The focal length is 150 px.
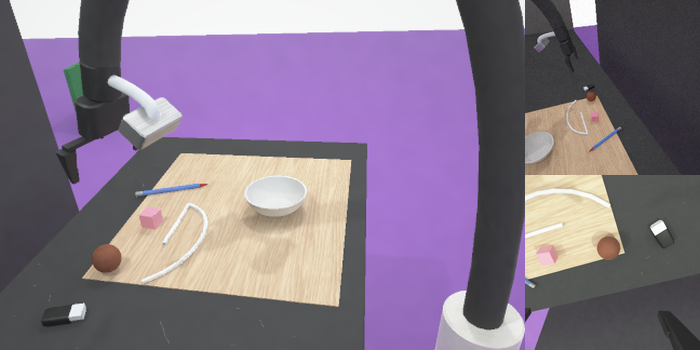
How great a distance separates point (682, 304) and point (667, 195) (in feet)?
1.653

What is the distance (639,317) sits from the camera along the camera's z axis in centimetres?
62.3

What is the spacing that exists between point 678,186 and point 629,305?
54.8cm

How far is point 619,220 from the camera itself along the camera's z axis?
0.264m

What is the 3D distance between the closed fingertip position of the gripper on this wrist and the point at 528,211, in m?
0.223

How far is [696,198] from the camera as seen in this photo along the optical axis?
24.8 cm

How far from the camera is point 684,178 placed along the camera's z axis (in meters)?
0.230

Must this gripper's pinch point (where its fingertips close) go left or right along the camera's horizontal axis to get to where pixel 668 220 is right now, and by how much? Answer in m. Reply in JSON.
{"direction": "right", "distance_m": 0.113}

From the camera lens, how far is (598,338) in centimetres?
60.1

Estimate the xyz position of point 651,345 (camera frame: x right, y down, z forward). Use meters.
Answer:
(0.138, 0.292, 0.528)

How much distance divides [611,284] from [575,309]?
482 millimetres

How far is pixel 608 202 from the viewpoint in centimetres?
24.3

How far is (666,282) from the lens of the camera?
2.383 feet

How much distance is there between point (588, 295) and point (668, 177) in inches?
11.68

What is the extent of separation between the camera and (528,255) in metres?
0.297

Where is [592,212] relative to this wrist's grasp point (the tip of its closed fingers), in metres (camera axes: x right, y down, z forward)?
(-0.020, -0.122, 0.140)

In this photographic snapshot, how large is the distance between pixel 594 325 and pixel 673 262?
0.481 meters

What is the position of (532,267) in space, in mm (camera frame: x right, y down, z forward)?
(-175, 11, 315)

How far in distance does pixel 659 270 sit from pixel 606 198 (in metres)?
0.193

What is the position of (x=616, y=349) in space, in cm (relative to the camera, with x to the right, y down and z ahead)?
(1.5, 32.3, 54.8)

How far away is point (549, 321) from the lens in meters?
0.747
